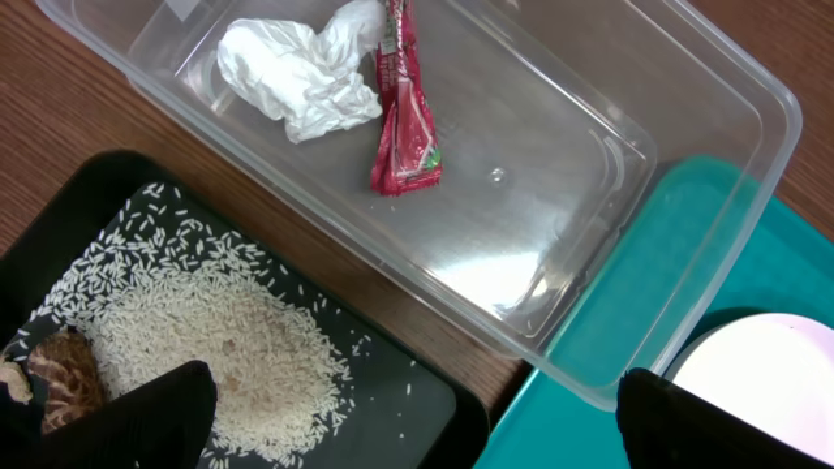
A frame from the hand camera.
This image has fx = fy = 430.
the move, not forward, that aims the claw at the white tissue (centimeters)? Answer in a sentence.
It needs 7 centimeters left and 5 centimeters up.
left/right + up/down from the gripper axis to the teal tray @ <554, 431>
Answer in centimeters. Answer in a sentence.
Go 9 centimeters right and 18 centimeters down.
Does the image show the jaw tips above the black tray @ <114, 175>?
No.
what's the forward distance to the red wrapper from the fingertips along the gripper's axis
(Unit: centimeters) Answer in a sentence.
I'd say 17 centimeters.
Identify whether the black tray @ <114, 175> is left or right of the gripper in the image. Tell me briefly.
Left, that's it.
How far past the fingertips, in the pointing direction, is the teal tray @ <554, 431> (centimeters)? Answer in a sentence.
The teal tray @ <554, 431> is 13 centimeters ahead.
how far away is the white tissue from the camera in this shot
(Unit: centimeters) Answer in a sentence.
Its depth is about 22 centimeters.
